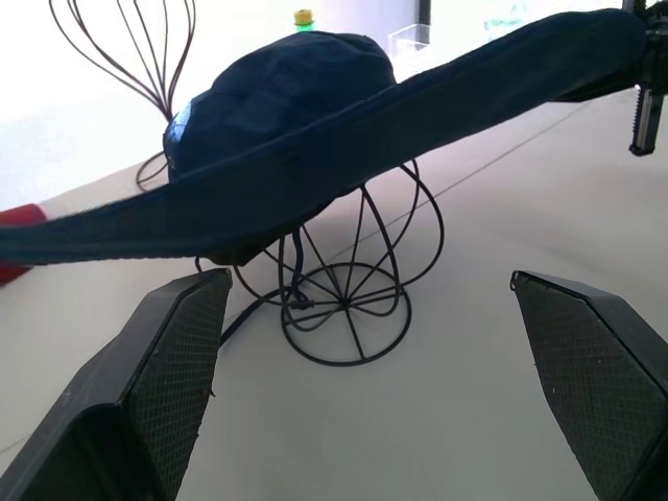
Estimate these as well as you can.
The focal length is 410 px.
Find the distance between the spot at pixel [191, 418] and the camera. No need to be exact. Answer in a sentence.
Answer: From the lens, the spot at pixel [191, 418] is about 0.08 meters away.
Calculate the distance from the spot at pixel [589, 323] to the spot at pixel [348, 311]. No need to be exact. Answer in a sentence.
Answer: The real-world distance between the spot at pixel [589, 323] and the spot at pixel [348, 311] is approximately 0.29 meters.
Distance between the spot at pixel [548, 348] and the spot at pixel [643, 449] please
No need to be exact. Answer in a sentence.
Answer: A straight line from the spot at pixel [548, 348] to the spot at pixel [643, 449] would be 0.03 meters long.
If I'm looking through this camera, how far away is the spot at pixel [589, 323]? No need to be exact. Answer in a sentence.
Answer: The depth of the spot at pixel [589, 323] is 0.07 meters.
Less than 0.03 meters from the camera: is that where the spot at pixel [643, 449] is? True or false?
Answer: false
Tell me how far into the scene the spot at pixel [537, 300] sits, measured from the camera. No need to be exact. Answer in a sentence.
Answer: In camera coordinates, the spot at pixel [537, 300] has a depth of 0.09 meters.
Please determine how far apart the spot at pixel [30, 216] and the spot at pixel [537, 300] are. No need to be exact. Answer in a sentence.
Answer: The Euclidean distance from the spot at pixel [30, 216] to the spot at pixel [537, 300] measures 0.56 meters.
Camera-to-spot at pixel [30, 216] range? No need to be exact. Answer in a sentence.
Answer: From the lens, the spot at pixel [30, 216] is about 0.48 meters away.
